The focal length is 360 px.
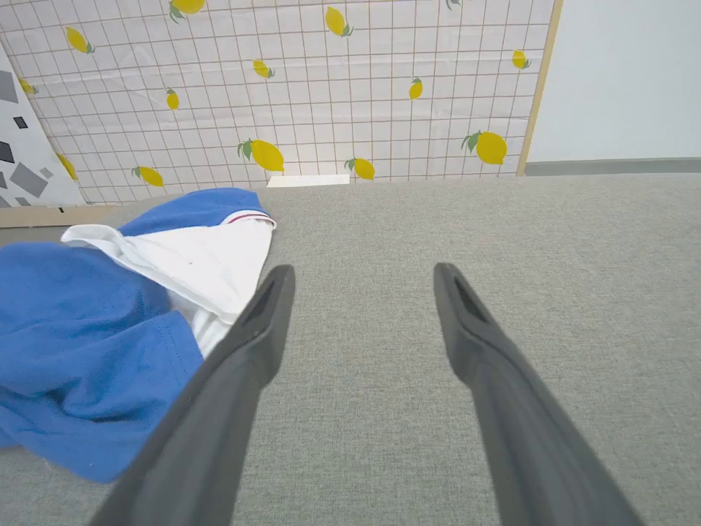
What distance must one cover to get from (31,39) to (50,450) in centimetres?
95.1

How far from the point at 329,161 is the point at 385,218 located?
58.1 centimetres

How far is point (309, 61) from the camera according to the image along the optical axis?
0.76 m

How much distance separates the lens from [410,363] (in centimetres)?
23.5

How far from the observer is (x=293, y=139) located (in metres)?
0.87

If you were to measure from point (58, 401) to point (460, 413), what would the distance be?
0.24m

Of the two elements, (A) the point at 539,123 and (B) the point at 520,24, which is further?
(A) the point at 539,123

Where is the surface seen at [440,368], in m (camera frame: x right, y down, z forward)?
(0.057, 0.067, 0.230)

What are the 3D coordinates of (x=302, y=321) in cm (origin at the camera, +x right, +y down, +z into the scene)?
(-3.6, 4.2, 26.8)

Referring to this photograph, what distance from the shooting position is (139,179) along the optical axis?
940 millimetres

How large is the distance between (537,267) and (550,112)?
874 millimetres

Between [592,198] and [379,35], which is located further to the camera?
[379,35]

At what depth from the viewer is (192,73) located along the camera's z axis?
2.539ft

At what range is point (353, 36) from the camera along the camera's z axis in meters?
0.72

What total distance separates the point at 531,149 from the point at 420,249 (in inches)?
35.37

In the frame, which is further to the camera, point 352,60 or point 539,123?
point 539,123

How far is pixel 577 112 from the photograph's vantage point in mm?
957

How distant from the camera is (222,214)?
33.4 cm

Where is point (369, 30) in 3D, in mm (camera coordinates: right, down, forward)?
(38, -478, 716)

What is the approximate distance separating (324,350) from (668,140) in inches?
50.25

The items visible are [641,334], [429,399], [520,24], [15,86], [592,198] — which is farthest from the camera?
[15,86]

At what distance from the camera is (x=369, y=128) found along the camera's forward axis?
0.84m

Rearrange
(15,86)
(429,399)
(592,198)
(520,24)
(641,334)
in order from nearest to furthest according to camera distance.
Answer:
1. (429,399)
2. (641,334)
3. (592,198)
4. (520,24)
5. (15,86)
